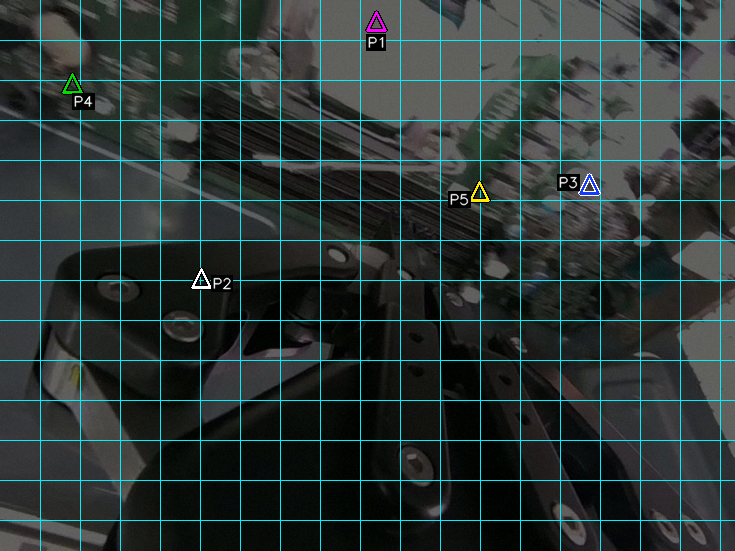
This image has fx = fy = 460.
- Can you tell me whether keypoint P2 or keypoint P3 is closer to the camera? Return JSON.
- {"estimate": "keypoint P2"}
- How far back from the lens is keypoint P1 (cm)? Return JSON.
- {"estimate_cm": 15.3}
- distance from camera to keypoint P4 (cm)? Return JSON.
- {"estimate_cm": 19.1}
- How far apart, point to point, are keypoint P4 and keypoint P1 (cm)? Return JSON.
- {"estimate_cm": 13.3}
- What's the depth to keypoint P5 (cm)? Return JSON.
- {"estimate_cm": 20.2}
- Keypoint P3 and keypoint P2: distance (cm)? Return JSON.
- {"estimate_cm": 17.1}
